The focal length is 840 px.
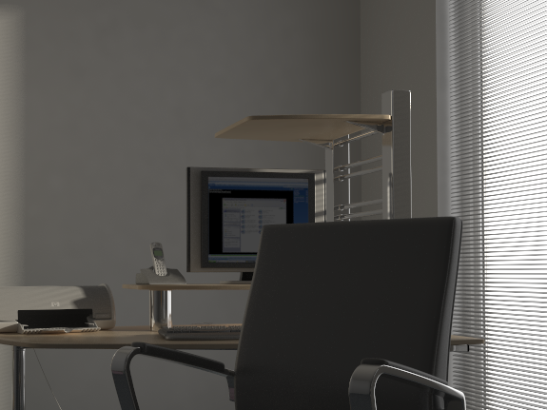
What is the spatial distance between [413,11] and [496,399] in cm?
202

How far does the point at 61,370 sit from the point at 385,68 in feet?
7.95

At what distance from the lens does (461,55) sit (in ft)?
13.9

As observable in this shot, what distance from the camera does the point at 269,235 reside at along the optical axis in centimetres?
202

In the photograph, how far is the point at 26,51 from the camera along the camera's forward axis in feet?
14.4

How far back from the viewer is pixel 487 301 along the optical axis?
4.18 meters

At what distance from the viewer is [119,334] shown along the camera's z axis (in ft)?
8.79

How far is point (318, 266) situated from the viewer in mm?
1910

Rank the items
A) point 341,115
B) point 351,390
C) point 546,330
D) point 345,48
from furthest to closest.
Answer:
1. point 345,48
2. point 546,330
3. point 341,115
4. point 351,390

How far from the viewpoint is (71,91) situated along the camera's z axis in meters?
4.45

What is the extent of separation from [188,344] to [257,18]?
292 centimetres

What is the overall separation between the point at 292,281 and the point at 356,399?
60 centimetres

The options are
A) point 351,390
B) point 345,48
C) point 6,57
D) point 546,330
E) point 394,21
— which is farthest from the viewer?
point 345,48

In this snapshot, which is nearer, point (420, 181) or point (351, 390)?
point (351, 390)

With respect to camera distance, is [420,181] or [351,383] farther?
[420,181]

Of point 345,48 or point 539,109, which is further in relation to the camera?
point 345,48

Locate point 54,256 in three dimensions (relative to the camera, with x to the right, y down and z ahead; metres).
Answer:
(-1.15, 0.27, 4.34)

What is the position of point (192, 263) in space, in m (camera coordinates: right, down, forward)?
(-0.29, 0.21, 2.97)

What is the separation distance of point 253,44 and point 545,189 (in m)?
1.86

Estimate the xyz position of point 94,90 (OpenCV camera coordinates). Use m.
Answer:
(-0.96, -0.61, 4.50)

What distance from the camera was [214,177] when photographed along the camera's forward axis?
3012 millimetres

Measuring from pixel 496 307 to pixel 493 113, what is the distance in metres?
0.90

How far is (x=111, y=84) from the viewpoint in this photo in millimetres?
4531
